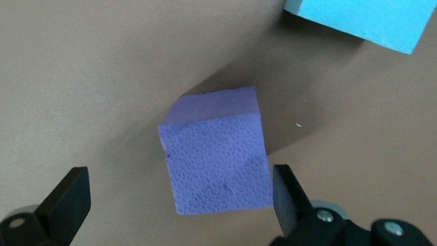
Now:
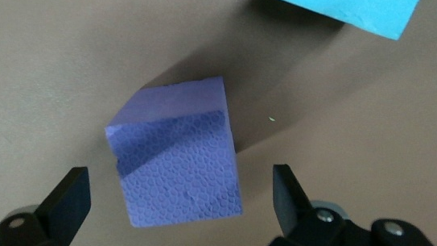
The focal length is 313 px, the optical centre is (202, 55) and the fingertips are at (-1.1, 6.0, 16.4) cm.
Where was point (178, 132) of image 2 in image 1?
[219, 132]
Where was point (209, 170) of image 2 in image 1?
[246, 165]
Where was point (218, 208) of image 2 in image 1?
[253, 199]
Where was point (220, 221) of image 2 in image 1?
[256, 211]
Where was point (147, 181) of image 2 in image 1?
[192, 173]
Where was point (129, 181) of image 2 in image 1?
[176, 173]
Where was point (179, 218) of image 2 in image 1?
[218, 207]
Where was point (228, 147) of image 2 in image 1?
[263, 145]
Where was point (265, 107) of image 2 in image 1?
[293, 114]
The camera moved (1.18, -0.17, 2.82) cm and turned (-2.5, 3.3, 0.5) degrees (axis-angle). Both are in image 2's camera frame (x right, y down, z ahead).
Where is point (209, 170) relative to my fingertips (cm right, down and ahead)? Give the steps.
In image 1: (246, 165)
Lens distortion: small
Without the rotation = (246, 165) rotated by (2.5, -3.3, -0.5) degrees = (228, 149)
Shift in y = 149 - 170 = -21 px
Pixels from centre = 149 - 55 = 94 px
Depth = (focal length * move down - pixels from centre * move ahead) / shift = (313 * (-0.17) - 94 * 2.82) / (-21) = (-53.21 - 265.08) / (-21) = -318.29 / (-21) = 15.2 cm
Right of the camera = (x - centre x) * depth / focal length = (209 - 202) * 15.2 / 313 = 0.3 cm
Down from the camera = (y - centre y) * depth / focal length = (170 - 55) * 15.2 / 313 = 5.6 cm
From the fingertips = (right, down, depth) - fingertips = (0.3, 5.6, 15.2) - (-1.1, 6.0, 16.4) = (1.4, -0.4, -1.2) cm
Would the fingertips close on that exact spot? yes
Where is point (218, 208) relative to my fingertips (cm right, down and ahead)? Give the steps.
In image 1: (253, 199)
Lens distortion: small
Without the rotation = (253, 199) rotated by (2.5, -3.3, -0.5) degrees = (235, 181)
Shift in y = 181 - 208 = -27 px
Pixels from centre = 181 - 55 = 126 px
Depth = (focal length * move down - pixels from centre * move ahead) / shift = (313 * (-0.17) - 126 * 2.82) / (-27) = (-53.21 - 355.32) / (-27) = -408.53 / (-27) = 15.1 cm
Right of the camera = (x - centre x) * depth / focal length = (218 - 202) * 15.1 / 313 = 0.8 cm
Down from the camera = (y - centre y) * depth / focal length = (208 - 55) * 15.1 / 313 = 7.4 cm
From the fingertips = (right, down, depth) - fingertips = (0.8, 7.4, 15.1) - (-1.1, 6.0, 16.4) = (1.9, 1.4, -1.3) cm
Would the fingertips close on that exact spot? maybe
